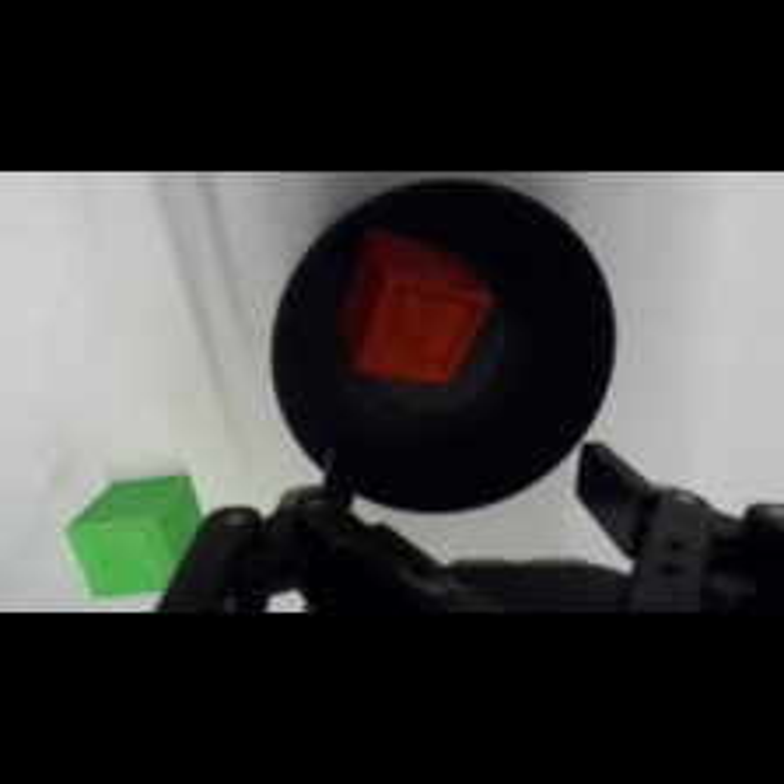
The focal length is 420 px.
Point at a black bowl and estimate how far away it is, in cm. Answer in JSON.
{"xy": [537, 372], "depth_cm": 25.6}
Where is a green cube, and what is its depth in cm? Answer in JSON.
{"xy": [134, 537], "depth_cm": 26.0}
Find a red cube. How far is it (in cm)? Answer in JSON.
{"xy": [397, 285], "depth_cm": 19.4}
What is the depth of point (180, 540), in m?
0.278
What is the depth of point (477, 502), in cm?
24.1
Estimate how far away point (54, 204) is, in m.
0.241
